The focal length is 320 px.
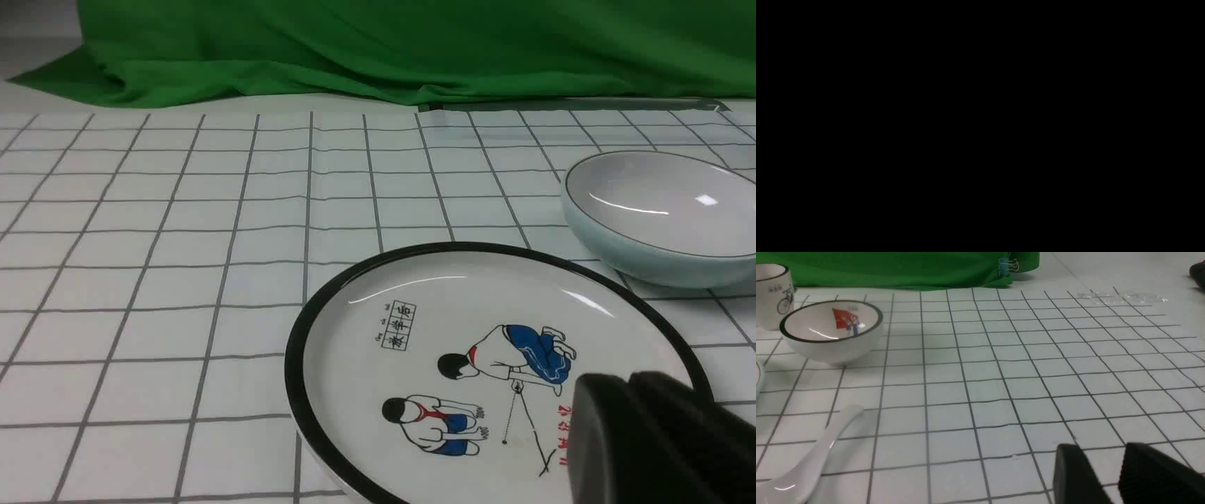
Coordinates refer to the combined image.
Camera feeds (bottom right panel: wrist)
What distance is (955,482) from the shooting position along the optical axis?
26.9 cm

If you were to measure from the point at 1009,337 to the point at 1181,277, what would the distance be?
0.525 meters

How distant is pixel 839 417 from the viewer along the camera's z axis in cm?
31.6

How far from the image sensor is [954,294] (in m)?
0.588

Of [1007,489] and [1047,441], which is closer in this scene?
[1007,489]

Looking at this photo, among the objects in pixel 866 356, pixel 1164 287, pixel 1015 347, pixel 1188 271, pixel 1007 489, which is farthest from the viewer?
pixel 1188 271

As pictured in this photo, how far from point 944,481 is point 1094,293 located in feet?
1.675

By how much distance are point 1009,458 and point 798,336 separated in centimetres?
28.9

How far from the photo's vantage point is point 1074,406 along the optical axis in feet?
1.167

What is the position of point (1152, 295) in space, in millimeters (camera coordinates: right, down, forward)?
(331, -176, 638)

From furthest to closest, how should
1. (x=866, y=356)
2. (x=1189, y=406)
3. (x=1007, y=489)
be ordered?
(x=866, y=356), (x=1189, y=406), (x=1007, y=489)

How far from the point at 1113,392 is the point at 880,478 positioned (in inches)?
10.86

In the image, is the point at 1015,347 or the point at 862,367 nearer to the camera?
the point at 862,367

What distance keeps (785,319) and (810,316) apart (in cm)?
3.5

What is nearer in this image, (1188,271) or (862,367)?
(862,367)

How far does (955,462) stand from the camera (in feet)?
0.933

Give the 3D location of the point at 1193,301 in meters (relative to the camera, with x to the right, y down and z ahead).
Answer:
(0.407, -0.163, 0.629)

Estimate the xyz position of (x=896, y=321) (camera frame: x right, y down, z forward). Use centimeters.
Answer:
(-14.0, -9.6, 49.2)

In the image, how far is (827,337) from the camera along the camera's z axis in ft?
1.367

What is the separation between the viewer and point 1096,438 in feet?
1.045

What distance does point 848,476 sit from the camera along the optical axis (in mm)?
267

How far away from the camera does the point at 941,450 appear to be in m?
0.295

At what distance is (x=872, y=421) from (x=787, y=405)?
0.309ft
